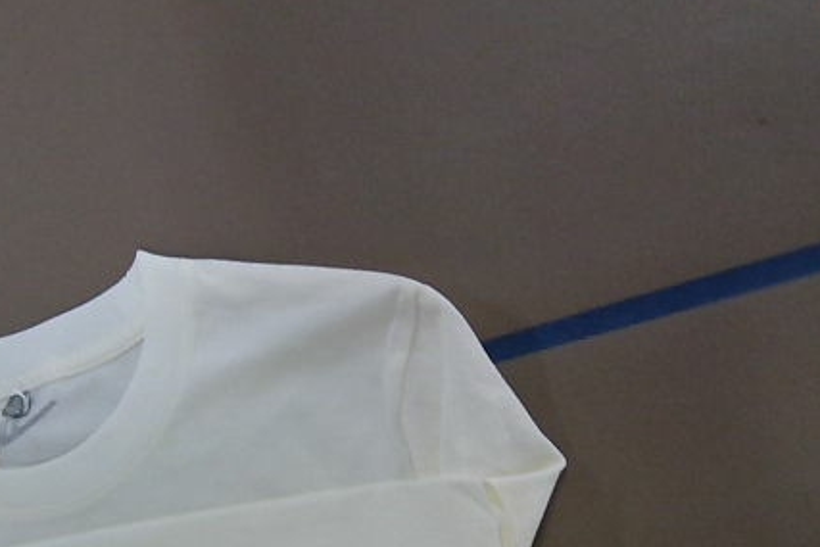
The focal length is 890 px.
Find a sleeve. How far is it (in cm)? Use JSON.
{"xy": [465, 423], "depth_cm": 34.8}
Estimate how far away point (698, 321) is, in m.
0.32
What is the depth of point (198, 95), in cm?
38.4
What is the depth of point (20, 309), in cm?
42.2
